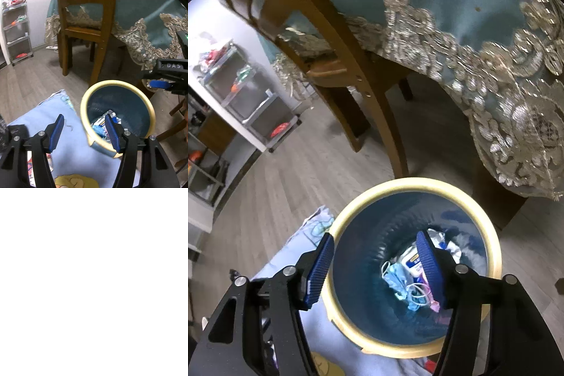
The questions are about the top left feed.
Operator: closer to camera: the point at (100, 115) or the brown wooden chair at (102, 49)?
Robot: the brown wooden chair at (102, 49)
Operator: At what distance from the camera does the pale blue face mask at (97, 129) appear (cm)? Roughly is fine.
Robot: 38 centimetres
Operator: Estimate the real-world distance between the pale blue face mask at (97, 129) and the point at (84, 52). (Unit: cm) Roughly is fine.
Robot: 102 centimetres
